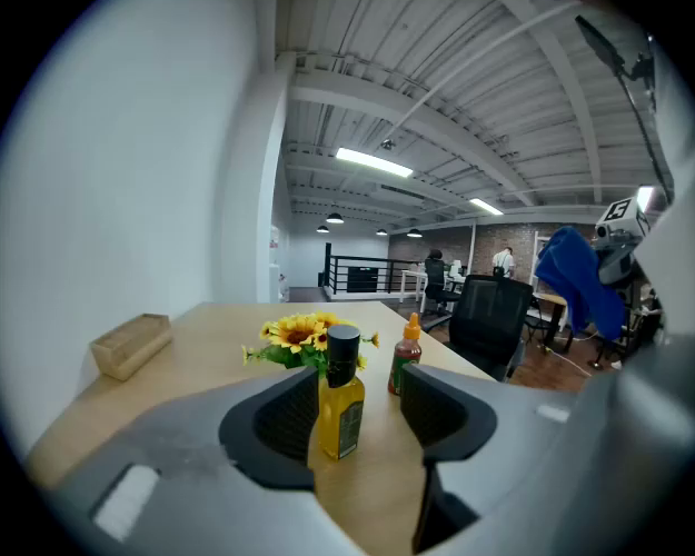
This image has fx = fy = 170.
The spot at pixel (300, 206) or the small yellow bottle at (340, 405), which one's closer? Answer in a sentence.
That would be the small yellow bottle at (340, 405).
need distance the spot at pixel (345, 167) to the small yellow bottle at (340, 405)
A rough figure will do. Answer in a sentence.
I get 384 cm.
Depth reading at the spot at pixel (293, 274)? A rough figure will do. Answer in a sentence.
I'd estimate 506 cm.
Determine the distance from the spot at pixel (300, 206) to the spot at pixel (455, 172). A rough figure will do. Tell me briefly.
About 437 cm, straight-line.
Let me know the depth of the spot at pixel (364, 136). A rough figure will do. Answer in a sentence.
Its depth is about 220 cm.
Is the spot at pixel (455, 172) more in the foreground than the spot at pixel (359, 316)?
no
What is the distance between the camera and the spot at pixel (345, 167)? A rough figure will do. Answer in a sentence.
The camera is 312 cm from the spot at pixel (345, 167).
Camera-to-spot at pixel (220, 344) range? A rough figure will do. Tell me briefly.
Around 43 cm.
